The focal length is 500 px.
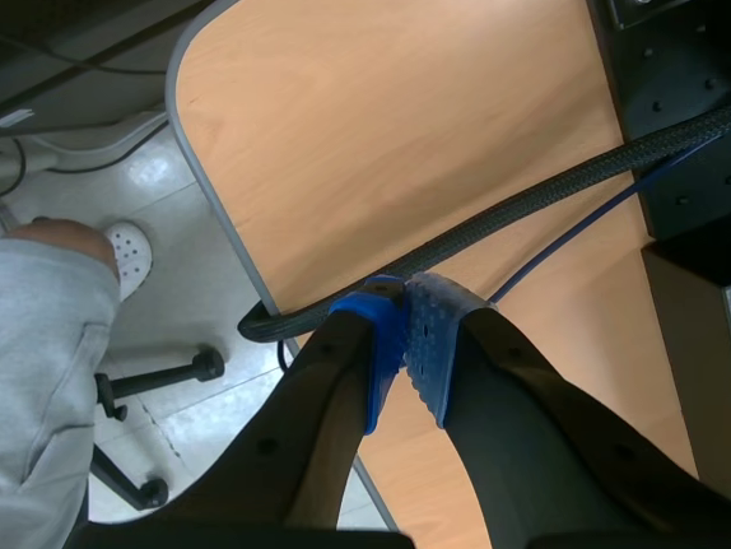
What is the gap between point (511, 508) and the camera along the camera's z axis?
86 mm

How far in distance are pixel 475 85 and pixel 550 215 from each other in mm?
92

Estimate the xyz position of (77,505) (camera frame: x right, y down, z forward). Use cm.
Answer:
(-38.7, 30.9, 65.9)

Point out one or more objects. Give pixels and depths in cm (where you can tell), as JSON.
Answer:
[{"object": "wooden desk", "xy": [433, 129], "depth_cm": 29.1}, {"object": "black cable", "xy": [522, 210]}]

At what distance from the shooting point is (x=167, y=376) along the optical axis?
3.352 feet

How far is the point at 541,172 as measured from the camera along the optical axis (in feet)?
0.985

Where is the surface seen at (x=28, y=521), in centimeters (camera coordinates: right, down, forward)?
(-40.5, 29.7, 58.9)

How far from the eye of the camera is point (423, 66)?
0.280m

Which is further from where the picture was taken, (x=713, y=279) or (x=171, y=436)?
(x=171, y=436)

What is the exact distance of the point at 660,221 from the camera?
30.6cm

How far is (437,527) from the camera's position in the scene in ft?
1.257

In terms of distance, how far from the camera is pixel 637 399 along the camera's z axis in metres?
0.353

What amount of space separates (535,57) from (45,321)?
1.765 ft

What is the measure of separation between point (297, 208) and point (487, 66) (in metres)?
0.135

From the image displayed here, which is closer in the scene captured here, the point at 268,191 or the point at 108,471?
the point at 268,191

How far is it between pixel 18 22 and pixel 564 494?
491 mm

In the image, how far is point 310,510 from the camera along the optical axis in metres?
0.068

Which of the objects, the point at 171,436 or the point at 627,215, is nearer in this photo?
the point at 627,215
